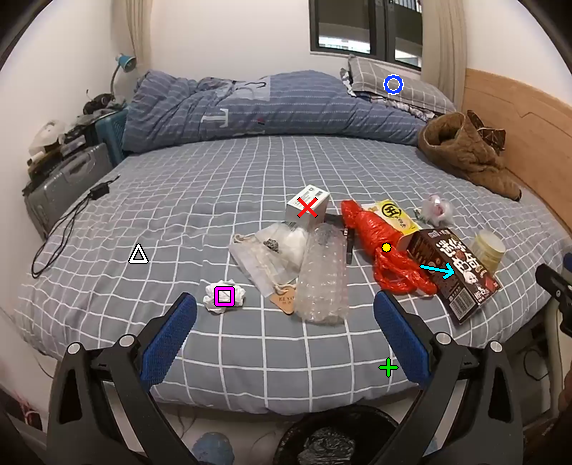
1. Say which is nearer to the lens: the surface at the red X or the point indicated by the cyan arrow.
point indicated by the cyan arrow
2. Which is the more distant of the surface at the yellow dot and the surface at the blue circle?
surface at the blue circle
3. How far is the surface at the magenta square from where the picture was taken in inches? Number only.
9.6
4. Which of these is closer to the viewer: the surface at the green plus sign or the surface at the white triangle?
surface at the green plus sign
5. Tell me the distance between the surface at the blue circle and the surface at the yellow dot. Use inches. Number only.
40.5
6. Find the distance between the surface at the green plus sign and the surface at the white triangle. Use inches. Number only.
16.3
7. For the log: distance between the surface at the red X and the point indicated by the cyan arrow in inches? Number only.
9.0
